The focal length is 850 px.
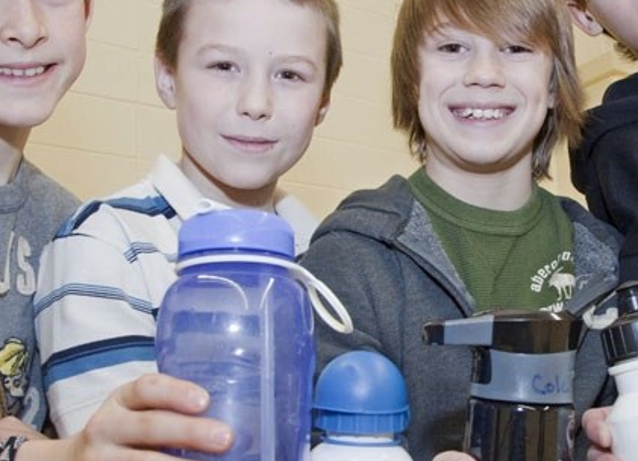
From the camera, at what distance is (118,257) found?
871 mm

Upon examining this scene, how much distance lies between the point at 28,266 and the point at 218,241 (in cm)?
45

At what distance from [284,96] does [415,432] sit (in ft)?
1.46

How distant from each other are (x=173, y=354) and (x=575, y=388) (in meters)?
0.46

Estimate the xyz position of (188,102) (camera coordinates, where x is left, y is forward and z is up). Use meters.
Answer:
(0.16, 1.07, 0.16)

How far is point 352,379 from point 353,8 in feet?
7.69

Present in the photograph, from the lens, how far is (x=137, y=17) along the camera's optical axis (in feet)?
8.04

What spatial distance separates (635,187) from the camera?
0.99 meters

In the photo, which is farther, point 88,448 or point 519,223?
point 519,223

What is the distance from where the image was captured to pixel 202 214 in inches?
22.6

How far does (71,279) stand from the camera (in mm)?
844

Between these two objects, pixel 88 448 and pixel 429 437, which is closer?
pixel 88 448

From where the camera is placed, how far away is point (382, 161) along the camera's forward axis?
2.76m

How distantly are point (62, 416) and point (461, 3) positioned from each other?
2.07 feet

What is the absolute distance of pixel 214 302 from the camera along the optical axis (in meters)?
0.56

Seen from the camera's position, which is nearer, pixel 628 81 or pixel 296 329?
pixel 296 329

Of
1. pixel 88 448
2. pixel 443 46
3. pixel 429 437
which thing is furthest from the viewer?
pixel 443 46

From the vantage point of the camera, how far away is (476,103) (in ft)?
3.18

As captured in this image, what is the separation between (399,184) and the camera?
3.24 ft

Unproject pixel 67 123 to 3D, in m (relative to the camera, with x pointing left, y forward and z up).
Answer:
(0.64, 2.30, 0.27)

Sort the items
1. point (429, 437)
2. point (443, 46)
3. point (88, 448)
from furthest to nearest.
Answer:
point (443, 46)
point (429, 437)
point (88, 448)

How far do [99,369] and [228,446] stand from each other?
31cm

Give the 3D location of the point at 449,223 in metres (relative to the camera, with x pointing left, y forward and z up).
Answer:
(-0.15, 0.95, 0.01)
